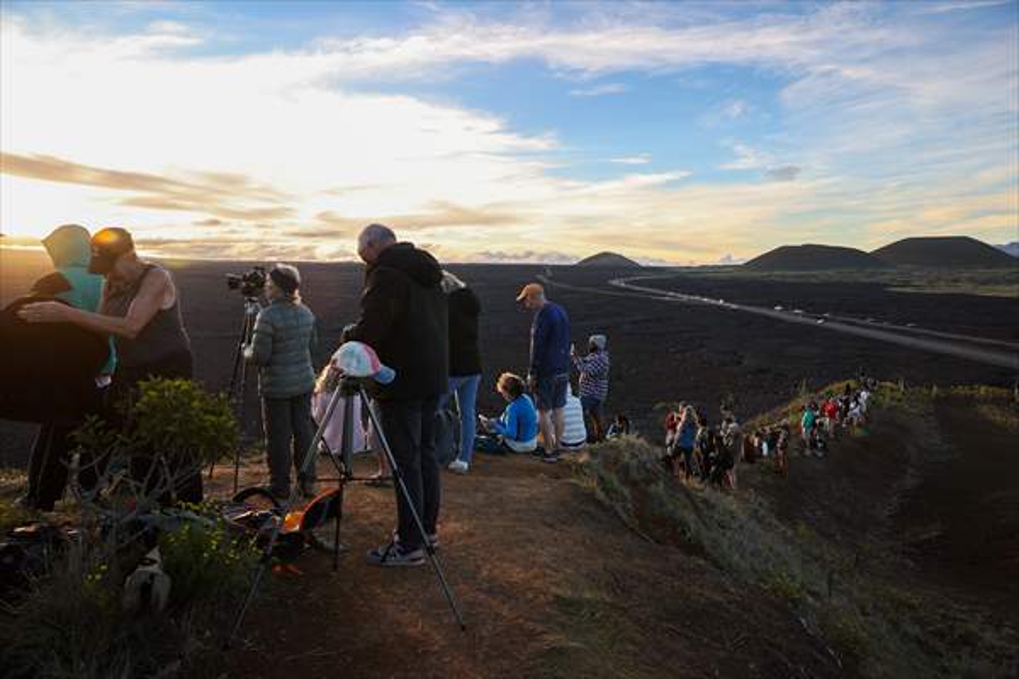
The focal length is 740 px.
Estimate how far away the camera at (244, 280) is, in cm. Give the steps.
Endpoints: (226, 280), (266, 280)
True size ≈ 35.9 cm
Size in the image = 266 − 226 = 40 px
Distance from the camera = focal length × true size ÷ size in the image = 740 × 35.9 ÷ 40 = 664.1 cm
